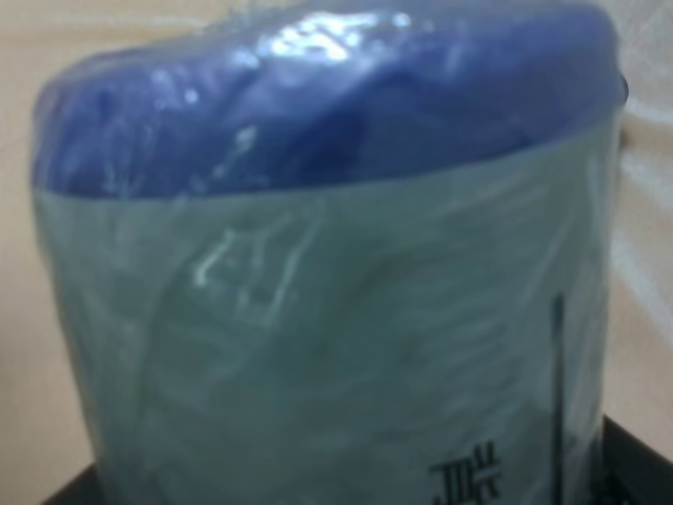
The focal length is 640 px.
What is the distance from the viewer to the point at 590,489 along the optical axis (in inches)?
3.94

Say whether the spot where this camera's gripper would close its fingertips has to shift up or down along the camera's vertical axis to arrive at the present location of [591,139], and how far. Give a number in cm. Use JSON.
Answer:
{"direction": "up", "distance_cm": 10.2}

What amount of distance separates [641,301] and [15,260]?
1.191ft

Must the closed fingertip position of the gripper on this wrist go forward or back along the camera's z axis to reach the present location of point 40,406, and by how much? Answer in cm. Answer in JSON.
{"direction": "forward", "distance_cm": 22.2}

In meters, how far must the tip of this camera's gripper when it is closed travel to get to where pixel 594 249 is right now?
0.301

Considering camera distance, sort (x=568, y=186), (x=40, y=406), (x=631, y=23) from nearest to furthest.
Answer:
1. (x=40, y=406)
2. (x=568, y=186)
3. (x=631, y=23)

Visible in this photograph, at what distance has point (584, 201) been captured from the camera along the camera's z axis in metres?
0.390

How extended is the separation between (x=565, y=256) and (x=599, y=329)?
0.045 metres

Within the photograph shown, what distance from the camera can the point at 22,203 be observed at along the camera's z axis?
401 millimetres

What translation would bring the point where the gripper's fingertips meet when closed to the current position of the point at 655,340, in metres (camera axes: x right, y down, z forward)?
(0.173, 0.018, 0.237)

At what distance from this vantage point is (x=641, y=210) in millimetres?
394

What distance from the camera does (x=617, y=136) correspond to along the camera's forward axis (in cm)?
42.0

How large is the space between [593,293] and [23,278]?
12.90 inches

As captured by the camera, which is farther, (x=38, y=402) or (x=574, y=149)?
(x=574, y=149)

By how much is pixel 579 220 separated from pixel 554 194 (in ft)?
0.084

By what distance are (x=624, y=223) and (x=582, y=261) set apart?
1.67 inches

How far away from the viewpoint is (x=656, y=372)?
34.9cm

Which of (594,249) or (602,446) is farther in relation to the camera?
(594,249)

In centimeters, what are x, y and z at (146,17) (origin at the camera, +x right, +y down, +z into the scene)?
(-14.1, -17.4, 47.7)

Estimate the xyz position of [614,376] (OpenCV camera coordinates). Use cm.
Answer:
(14.9, 6.6, 34.9)

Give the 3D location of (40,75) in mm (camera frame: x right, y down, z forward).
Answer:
(-209, -125, 454)

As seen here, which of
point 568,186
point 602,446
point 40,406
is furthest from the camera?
point 568,186

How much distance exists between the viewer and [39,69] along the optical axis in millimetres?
456

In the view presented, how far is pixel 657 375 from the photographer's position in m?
0.349

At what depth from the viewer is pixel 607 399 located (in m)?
0.344

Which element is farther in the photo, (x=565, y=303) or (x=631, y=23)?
(x=631, y=23)

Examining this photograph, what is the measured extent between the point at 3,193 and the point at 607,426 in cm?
40.1
